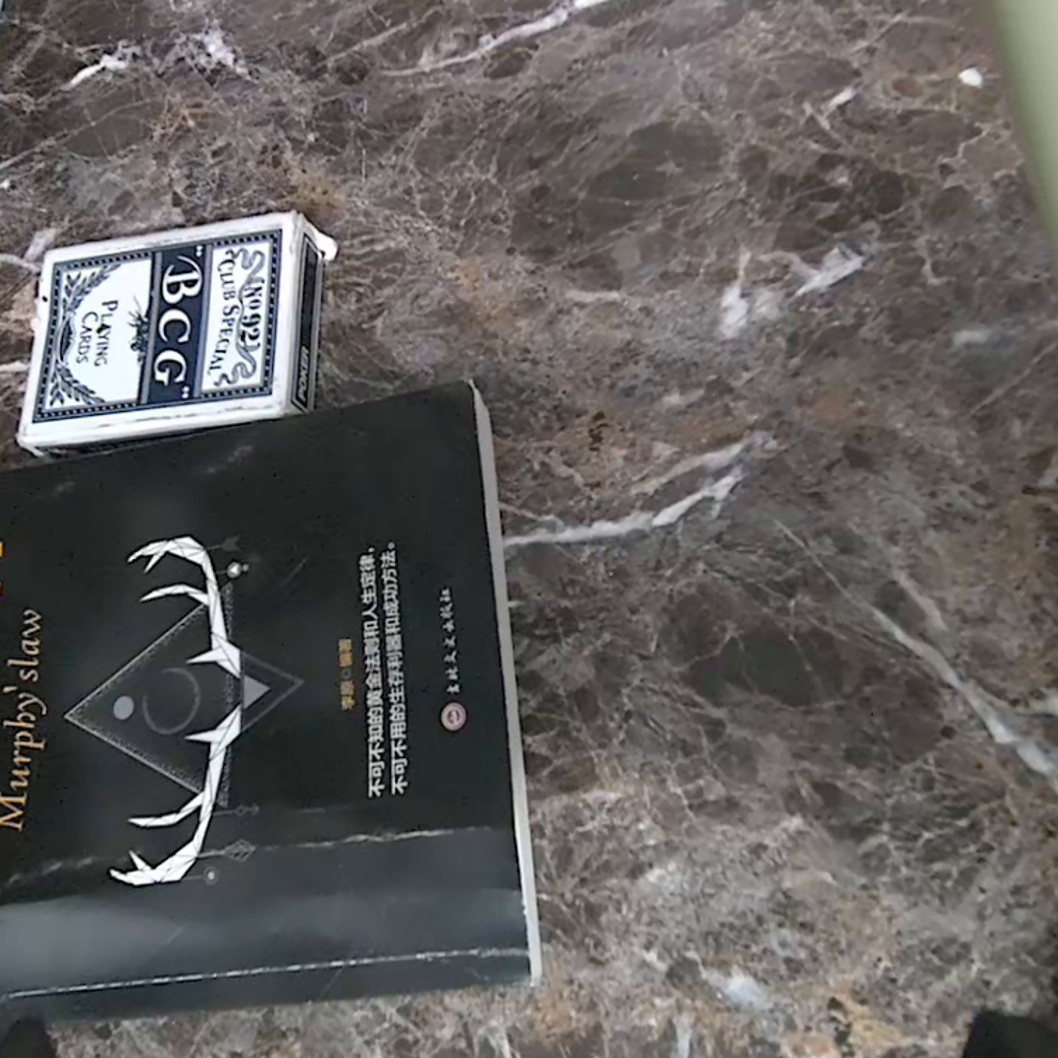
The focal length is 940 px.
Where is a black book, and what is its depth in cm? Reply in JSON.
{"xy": [164, 750], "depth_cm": 25.4}
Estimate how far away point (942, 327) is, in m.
0.259
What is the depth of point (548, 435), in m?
0.275
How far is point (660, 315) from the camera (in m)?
0.279
